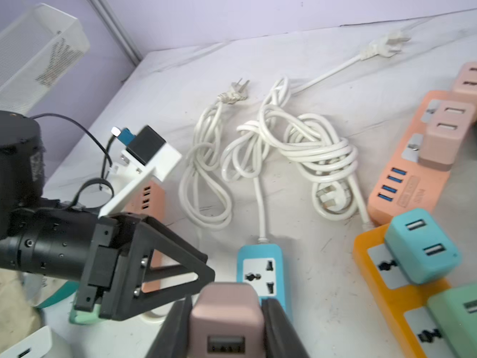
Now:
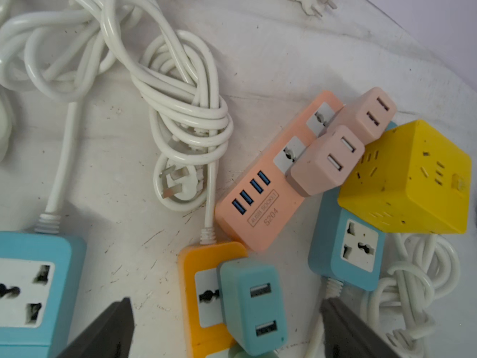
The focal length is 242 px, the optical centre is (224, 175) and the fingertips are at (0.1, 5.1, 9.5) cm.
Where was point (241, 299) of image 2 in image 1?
[402, 238]
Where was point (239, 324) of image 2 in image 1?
[410, 258]
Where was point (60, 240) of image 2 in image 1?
[273, 245]
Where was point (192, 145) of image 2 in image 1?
[331, 170]
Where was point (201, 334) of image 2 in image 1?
[391, 294]
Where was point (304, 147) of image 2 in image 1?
[423, 135]
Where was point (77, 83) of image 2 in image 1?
[255, 168]
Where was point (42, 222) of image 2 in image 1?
[259, 242]
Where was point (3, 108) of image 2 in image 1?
[226, 193]
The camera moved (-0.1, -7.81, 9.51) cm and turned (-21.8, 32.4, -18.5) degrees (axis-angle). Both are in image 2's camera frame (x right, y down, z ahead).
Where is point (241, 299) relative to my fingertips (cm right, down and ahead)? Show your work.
Same point in image 1: (402, 238)
Lens distortion: small
Without the rotation = (402, 238) rotated by (21.8, -32.4, 18.5) degrees = (230, 163)
Disparity in y = 163 - 299 = -136 px
Pixels from centre = 163 - 175 = -12 px
Depth = (focal length * move down - pixels from centre * move ahead) / disparity = (242 * (-7.81) - (-12) * 9.51) / (-136) = (-1890.02 - (-114.12)) / (-136) = -1775.9 / (-136) = 13.1 cm
Right of the camera: about 1.0 cm
Down from the camera: about 6.2 cm
Offset = (right, down, depth) - fingertips = (1.0, 6.2, 13.1) - (0.1, 5.1, 9.5) = (0.9, 1.1, 3.6) cm
Between the fingers? no
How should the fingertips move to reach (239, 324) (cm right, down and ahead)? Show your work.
Same point in image 1: (410, 258)
Lens distortion: small
Without the rotation = (410, 258) rotated by (21.8, -32.4, 18.5) degrees = (228, 178)
Disparity in y = 178 - 324 = -146 px
Pixels from centre = 178 - 175 = 3 px
Depth = (focal length * move down - pixels from centre * move ahead) / disparity = (242 * (-7.81) - 3 * 9.51) / (-146) = (-1890.02 - 28.53) / (-146) = -1918.55 / (-146) = 13.1 cm
Right of the camera: about 0.9 cm
Down from the camera: about 7.5 cm
Offset = (right, down, depth) - fingertips = (0.9, 7.5, 13.1) - (0.1, 5.1, 9.5) = (0.8, 2.4, 3.6) cm
Between the fingers? no
